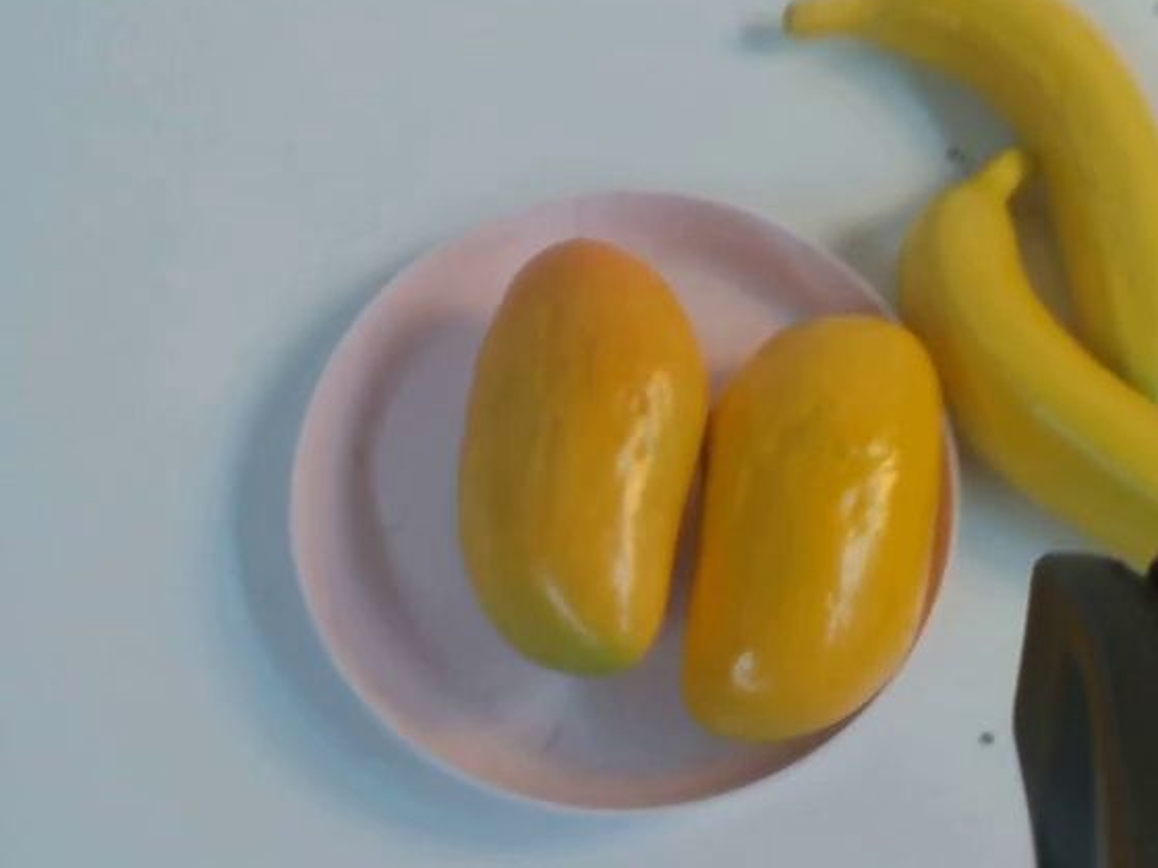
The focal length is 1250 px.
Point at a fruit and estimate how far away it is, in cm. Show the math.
Position in the image: (587, 411)
Endpoints: (534, 660), (621, 250)
Size in pixels = √((621 − 534)² + (660 − 250)²) = 419 px
Actual size ≈ 11.3 cm
Distance from the camera = focal length × actual size / size in pixels = 1250 × 11.3 / 419 = 33.7 cm
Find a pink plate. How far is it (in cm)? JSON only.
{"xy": [527, 732], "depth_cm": 33.8}
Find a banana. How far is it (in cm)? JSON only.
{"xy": [968, 17], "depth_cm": 41.7}
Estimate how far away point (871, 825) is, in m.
0.334
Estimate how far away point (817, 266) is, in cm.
39.0
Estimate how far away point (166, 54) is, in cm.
44.6
